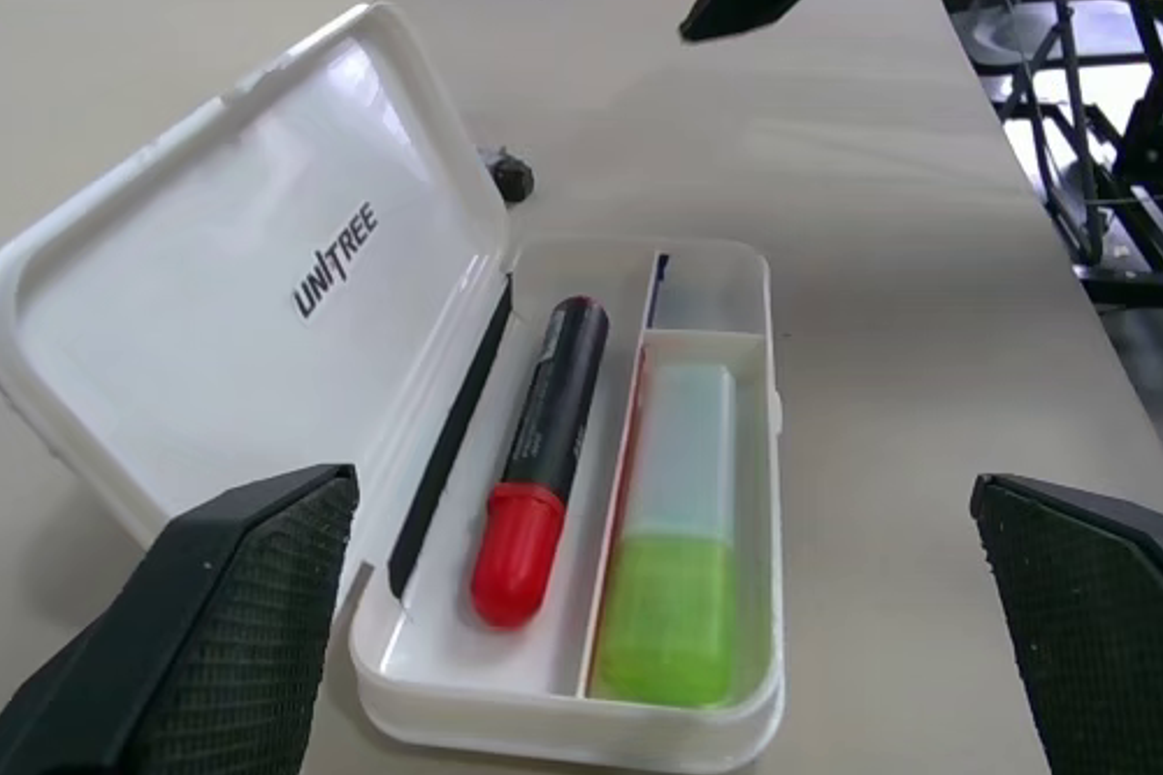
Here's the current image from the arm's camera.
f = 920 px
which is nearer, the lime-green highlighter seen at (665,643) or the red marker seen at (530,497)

The lime-green highlighter

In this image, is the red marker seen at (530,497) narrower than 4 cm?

Yes

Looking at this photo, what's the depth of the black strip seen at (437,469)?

21.9 cm

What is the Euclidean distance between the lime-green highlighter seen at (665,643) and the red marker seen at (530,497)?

5.1 cm

